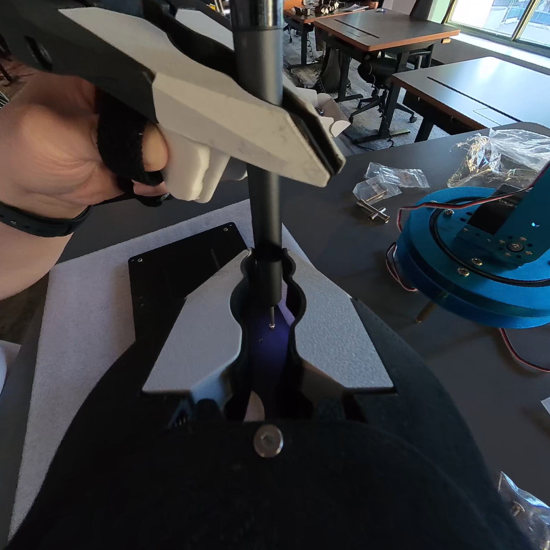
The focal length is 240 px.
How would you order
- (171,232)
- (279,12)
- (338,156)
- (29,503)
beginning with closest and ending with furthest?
(279,12) → (338,156) → (29,503) → (171,232)

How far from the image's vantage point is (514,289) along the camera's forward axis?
154 mm

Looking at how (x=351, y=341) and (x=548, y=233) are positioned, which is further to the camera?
(x=548, y=233)

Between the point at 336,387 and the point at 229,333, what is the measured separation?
0.120 feet

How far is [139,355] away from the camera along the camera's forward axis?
0.238 ft

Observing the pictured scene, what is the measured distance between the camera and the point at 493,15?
2.92 m

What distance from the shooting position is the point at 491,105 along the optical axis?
4.196 feet

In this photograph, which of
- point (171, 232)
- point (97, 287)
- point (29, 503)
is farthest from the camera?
point (171, 232)

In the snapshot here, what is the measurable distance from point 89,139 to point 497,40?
4758 millimetres

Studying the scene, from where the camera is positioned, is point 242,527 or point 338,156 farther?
point 338,156

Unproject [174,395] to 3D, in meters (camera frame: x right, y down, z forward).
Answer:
(-0.026, 0.031, 0.063)

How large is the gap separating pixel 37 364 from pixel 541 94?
2.25 m

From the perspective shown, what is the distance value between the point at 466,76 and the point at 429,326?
83.75 inches

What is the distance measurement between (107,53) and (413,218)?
20.8 cm

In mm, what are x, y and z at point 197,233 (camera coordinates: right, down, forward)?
(-99, -53, 310)

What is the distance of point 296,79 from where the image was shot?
3558mm

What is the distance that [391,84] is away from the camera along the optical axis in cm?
211.2

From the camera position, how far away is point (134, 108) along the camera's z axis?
91 millimetres

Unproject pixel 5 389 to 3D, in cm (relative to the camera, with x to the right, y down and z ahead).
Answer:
(-23.9, 10.2, 21.4)

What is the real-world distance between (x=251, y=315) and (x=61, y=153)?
170mm

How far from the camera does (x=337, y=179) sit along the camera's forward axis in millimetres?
360

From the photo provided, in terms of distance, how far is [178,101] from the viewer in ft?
0.25
